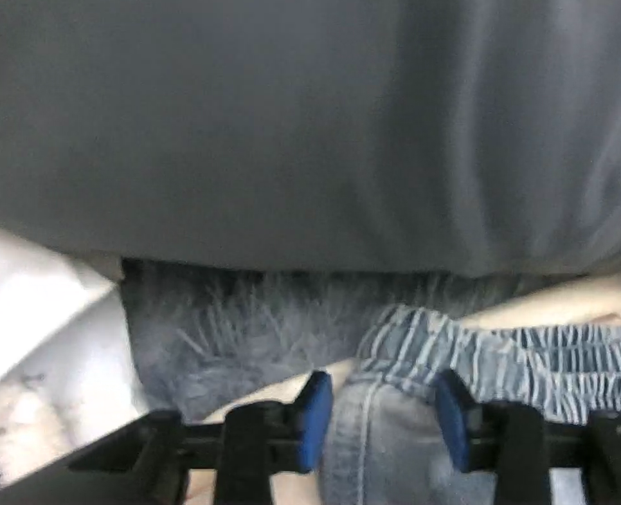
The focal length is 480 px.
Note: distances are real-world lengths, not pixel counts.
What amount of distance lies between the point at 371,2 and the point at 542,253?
119 mm

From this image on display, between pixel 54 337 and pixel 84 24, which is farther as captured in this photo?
pixel 54 337

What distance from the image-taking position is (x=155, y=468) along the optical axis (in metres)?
0.073

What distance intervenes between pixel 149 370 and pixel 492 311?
15.6 centimetres

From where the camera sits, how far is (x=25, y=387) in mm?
130

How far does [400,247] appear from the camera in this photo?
0.504 feet

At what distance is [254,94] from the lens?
0.092 meters

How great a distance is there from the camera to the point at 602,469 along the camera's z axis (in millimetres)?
68

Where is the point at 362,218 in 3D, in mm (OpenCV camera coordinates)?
(15, -10, 137)

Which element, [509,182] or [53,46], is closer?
[53,46]

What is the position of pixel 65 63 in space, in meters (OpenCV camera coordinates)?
(-0.047, -0.035, 0.076)

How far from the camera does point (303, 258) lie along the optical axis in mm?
157

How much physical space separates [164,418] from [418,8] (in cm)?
9.9

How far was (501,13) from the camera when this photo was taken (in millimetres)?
84

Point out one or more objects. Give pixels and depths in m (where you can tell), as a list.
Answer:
- elastic waistband (580, 363)
- smooth grey garment (323, 43): 0.085 m
- fluffy blue-grey garment (233, 338): 0.184 m

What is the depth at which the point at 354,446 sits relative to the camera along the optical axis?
0.514 feet

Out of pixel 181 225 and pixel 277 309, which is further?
pixel 277 309

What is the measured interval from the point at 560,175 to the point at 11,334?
0.560ft
